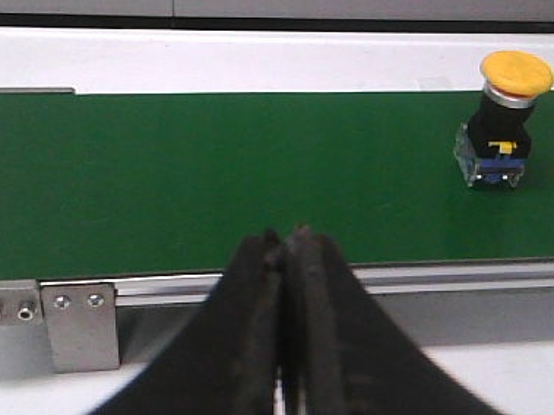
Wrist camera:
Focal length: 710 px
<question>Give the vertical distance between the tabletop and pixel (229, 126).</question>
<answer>6.7 cm</answer>
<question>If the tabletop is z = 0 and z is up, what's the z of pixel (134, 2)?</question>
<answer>2.3 cm</answer>
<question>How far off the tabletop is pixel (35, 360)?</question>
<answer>0.0 cm</answer>
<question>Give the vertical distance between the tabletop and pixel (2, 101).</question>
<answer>6.7 cm</answer>
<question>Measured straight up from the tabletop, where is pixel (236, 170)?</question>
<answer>6.7 cm</answer>
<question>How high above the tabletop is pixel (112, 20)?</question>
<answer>0.0 cm</answer>
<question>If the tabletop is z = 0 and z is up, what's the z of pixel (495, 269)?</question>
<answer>6.5 cm</answer>
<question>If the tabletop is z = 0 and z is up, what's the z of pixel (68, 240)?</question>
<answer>6.8 cm</answer>
